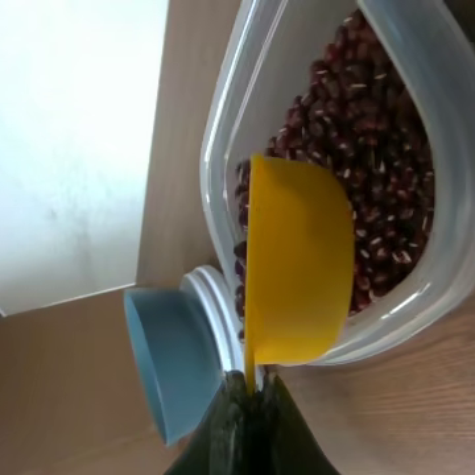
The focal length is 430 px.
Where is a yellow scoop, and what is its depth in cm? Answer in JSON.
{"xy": [300, 242], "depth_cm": 10.3}
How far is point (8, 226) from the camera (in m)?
0.776
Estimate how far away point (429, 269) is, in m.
0.098
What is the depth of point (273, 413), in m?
0.072
